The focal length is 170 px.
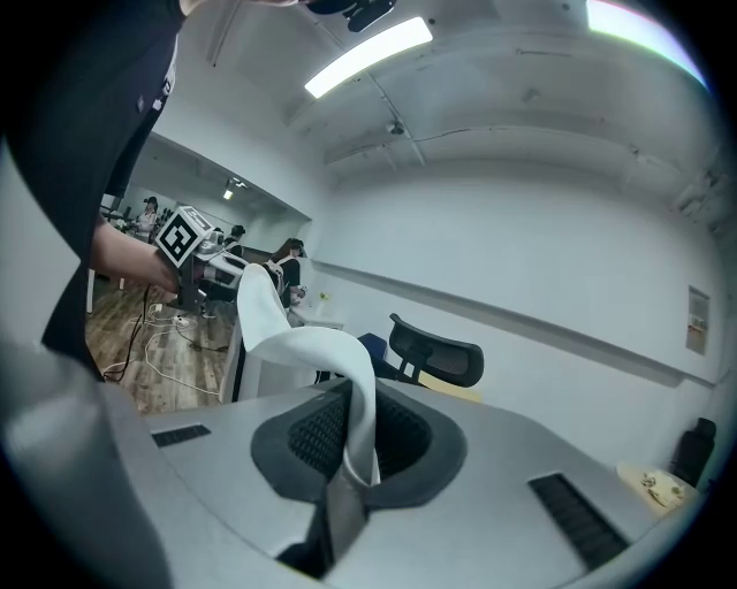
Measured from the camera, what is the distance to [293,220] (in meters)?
3.637

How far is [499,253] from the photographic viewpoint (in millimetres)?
1261

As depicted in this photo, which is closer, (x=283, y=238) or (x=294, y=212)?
(x=294, y=212)

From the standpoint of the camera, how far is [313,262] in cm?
284.6

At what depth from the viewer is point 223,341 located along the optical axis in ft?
6.092

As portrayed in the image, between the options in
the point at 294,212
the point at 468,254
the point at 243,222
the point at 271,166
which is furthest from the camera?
the point at 243,222

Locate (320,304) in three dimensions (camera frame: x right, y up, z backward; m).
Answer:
(-0.589, -0.107, -2.161)

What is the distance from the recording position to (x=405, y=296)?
6.057 feet

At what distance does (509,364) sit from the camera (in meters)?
1.164

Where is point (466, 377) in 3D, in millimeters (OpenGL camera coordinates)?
(284, -234, -432)

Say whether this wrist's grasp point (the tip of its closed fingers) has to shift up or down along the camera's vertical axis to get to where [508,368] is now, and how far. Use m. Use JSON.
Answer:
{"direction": "down", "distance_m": 0.556}

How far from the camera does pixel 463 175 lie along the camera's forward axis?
5.117ft

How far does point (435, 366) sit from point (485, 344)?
119.9cm

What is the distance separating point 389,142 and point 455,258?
164.7cm

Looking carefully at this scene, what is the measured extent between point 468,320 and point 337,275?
1785mm

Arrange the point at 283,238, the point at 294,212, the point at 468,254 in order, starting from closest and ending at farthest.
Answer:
the point at 468,254
the point at 294,212
the point at 283,238

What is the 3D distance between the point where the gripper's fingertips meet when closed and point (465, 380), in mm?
476

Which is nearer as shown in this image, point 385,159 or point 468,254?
point 468,254

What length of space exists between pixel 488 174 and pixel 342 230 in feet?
6.548

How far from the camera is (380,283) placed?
2057 mm

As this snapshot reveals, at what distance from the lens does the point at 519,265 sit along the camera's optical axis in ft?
3.764

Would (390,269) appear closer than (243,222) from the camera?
Yes

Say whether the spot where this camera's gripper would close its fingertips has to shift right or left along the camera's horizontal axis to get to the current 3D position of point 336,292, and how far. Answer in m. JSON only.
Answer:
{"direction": "left", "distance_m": 0.427}

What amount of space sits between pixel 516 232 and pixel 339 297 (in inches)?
84.98

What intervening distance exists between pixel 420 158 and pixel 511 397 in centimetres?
269.9

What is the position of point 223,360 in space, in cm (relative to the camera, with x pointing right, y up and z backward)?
(-154.9, -70.2, -151.2)

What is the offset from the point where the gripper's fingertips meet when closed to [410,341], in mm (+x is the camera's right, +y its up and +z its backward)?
(140, -86, -412)
